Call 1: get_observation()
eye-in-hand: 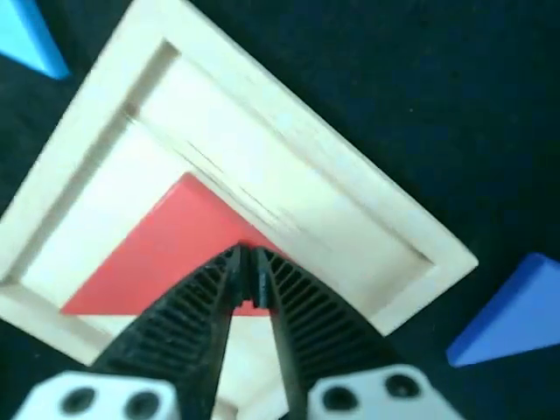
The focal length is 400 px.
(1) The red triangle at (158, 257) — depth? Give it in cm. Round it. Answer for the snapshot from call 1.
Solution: 13
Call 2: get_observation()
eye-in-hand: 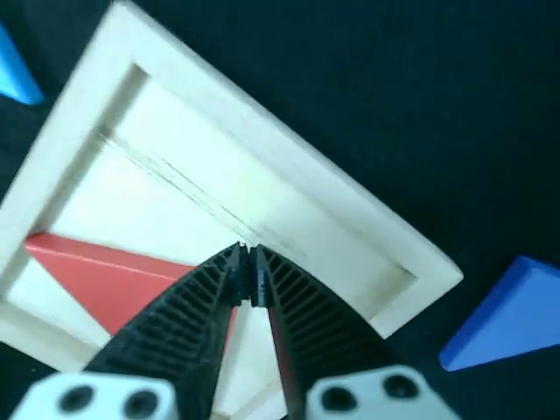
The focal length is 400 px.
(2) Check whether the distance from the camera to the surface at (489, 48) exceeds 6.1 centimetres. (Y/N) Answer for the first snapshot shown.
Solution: Y
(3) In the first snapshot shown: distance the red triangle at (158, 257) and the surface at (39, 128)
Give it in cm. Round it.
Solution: 5
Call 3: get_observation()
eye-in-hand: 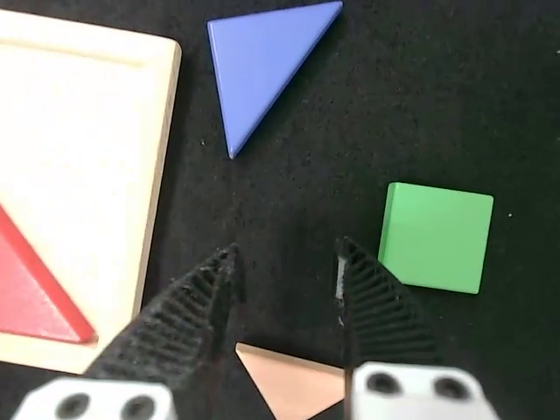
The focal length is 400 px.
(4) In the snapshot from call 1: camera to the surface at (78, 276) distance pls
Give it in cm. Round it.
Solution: 14
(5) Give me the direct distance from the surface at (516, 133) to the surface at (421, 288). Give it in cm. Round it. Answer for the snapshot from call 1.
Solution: 5
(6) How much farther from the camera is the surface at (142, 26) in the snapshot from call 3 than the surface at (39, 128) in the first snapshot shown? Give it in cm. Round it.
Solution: 3
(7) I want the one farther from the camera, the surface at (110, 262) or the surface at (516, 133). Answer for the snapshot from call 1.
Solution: surface at (110, 262)
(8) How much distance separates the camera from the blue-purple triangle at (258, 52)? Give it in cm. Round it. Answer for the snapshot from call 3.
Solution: 14
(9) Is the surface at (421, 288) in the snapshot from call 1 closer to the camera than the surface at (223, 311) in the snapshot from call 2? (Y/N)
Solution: N
